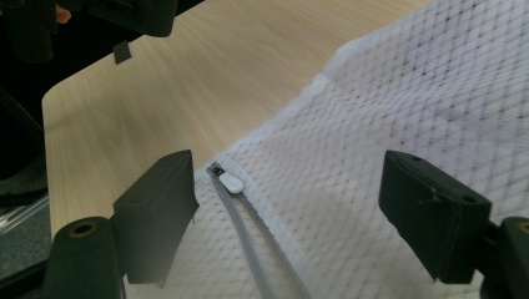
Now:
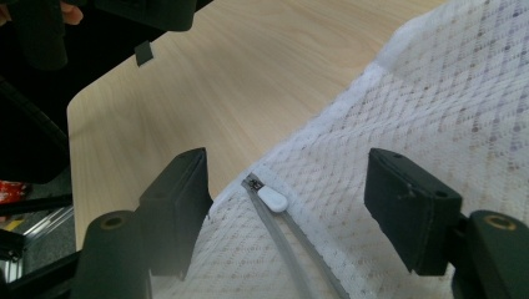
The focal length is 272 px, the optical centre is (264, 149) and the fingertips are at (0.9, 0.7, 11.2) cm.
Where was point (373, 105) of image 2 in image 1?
[318, 108]
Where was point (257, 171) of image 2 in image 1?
[220, 160]
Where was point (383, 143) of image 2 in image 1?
[320, 139]
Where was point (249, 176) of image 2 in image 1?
[213, 164]
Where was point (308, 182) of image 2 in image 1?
[262, 169]
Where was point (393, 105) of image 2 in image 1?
[332, 109]
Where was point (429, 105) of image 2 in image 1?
[358, 110]
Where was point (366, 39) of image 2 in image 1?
[319, 53]
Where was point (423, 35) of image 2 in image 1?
[356, 55]
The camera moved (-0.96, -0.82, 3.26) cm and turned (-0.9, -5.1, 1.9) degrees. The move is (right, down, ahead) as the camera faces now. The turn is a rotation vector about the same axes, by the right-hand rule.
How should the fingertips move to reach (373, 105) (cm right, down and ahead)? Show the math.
Same point in image 1: (318, 108)
Lens distortion: small
Corrected for the turn = (318, 108) rotated by (0.9, 5.1, -1.9) degrees = (342, 100)
Parallax in x = 342 − 373 = -31 px
Pixels from centre = 342 − 264 = 78 px
Depth = (focal length × move right − pixels from centre × move ahead) ÷ parallax = (272 × (-0.96) − 78 × 3.26) ÷ (-31) = (-261.12 − 254.28) ÷ (-31) = -515.4 ÷ (-31) = 16.6 cm
Right of the camera = (x − centre x) × depth ÷ focal length = (373 − 264) × 16.6 ÷ 272 = 6.7 cm
Down from the camera = (y − centre y) × depth ÷ focal length = (105 − 149) × 16.6 ÷ 272 = -2.7 cm
Offset = (right, down, depth) − fingertips = (6.7, -2.7, 16.6) − (0.9, 0.7, 11.2) = (5.8, -3.4, 5.4) cm
Between the fingers? no
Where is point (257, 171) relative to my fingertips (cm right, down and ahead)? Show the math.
Same point in image 1: (220, 160)
Lens distortion: small
Corrected for the turn = (220, 160) rotated by (0.9, 5.1, -1.9) degrees = (245, 157)
Parallax in y = 157 − 171 = -14 px
Pixels from centre = 157 − 149 = 8 px
Depth = (focal length × move down − pixels from centre × move ahead) ÷ parallax = (272 × (-0.82) − 8 × 3.26) ÷ (-14) = (-223.04 − 26.08) ÷ (-14) = -249.12 ÷ (-14) = 17.8 cm
Right of the camera = (x − centre x) × depth ÷ focal length = (257 − 264) × 17.8 ÷ 272 = -0.5 cm
Down from the camera = (y − centre y) × depth ÷ focal length = (171 − 149) × 17.8 ÷ 272 = 1.4 cm
Offset = (right, down, depth) − fingertips = (-0.5, 1.4, 17.8) − (0.9, 0.7, 11.2) = (-1.4, 0.7, 6.6) cm
Between the fingers? no
